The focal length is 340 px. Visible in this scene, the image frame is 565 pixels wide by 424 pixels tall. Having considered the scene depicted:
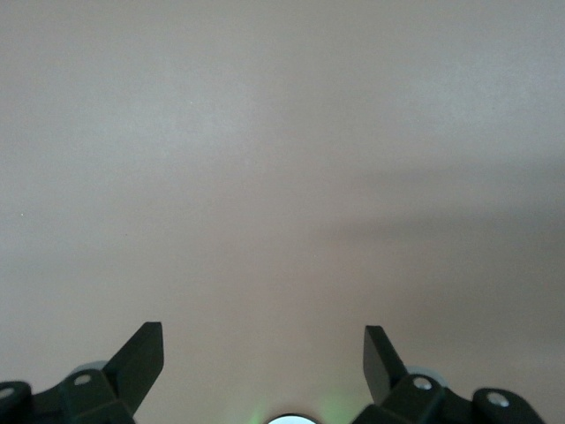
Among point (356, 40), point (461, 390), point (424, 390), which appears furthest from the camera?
point (461, 390)

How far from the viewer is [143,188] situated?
616 millimetres

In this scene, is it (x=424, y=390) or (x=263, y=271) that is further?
(x=263, y=271)

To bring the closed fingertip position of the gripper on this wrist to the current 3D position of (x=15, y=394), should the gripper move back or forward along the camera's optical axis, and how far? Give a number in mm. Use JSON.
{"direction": "back", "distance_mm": 69}

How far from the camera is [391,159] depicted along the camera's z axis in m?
0.593

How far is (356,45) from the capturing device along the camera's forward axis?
55.6 centimetres

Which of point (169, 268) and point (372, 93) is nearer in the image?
point (372, 93)

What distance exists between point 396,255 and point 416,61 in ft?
1.099

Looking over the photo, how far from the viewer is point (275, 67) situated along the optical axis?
22.30 inches

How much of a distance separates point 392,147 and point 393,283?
251mm

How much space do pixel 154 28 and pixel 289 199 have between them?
0.361 m

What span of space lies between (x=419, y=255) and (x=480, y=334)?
20.6cm

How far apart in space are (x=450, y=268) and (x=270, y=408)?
0.459 metres

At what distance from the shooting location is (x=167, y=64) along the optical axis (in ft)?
1.869

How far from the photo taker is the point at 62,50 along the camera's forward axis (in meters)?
0.569

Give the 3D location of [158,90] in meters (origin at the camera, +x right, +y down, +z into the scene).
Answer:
(-0.216, -0.213, 0.579)

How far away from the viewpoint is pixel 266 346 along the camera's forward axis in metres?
0.675

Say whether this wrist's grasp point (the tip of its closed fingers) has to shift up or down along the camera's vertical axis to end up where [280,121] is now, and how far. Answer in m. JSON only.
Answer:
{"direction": "up", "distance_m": 0.223}

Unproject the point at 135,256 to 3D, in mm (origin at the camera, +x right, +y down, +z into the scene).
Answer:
(-283, 77, 643)

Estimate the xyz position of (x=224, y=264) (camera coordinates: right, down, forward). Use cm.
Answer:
(-11.3, 9.1, 64.2)

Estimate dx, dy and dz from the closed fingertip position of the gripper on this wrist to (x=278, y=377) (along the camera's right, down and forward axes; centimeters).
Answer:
(-0.3, 26.5, 52.6)

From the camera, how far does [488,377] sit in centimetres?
67.7

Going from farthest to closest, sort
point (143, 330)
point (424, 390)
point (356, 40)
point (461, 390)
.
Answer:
point (461, 390)
point (356, 40)
point (143, 330)
point (424, 390)

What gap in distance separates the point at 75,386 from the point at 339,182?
53.8cm

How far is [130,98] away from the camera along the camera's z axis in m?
0.583

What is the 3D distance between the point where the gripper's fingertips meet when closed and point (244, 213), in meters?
0.465

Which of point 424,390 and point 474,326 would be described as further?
point 474,326
